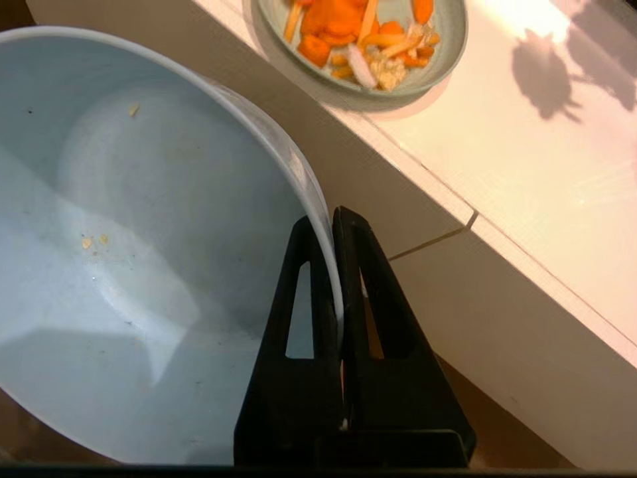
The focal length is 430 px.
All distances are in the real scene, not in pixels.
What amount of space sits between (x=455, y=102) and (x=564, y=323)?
0.227m

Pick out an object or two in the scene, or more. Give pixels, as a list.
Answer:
- dish (87, 252)

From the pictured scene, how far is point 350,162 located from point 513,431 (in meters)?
0.615

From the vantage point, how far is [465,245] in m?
0.396

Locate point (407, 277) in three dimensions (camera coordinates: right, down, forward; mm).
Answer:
(105, 46, 519)

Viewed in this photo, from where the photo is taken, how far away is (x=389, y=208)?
0.420 metres

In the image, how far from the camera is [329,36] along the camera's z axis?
14.01 inches

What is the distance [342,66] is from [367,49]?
0.081 feet

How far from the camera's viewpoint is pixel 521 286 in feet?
1.298

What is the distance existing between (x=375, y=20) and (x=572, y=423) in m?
0.556

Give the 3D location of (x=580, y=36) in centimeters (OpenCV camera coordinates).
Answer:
(28.5, -22.1, 48.2)

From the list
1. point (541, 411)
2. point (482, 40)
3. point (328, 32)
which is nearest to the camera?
point (328, 32)

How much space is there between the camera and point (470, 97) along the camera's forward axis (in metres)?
0.409

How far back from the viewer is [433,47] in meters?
0.399

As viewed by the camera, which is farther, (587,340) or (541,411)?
(541,411)

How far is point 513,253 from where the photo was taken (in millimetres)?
381

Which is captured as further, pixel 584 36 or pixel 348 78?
pixel 584 36

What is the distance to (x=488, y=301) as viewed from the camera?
453 mm
